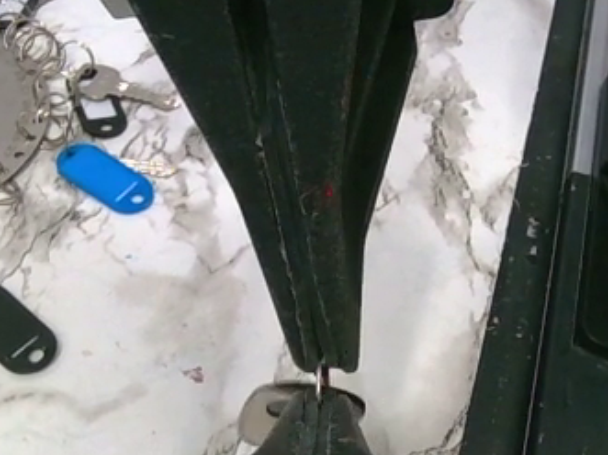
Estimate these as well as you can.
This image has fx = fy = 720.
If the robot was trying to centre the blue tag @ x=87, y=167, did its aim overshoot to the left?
No
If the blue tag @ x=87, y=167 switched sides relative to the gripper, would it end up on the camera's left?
No
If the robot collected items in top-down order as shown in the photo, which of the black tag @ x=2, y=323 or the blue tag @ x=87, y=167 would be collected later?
The black tag
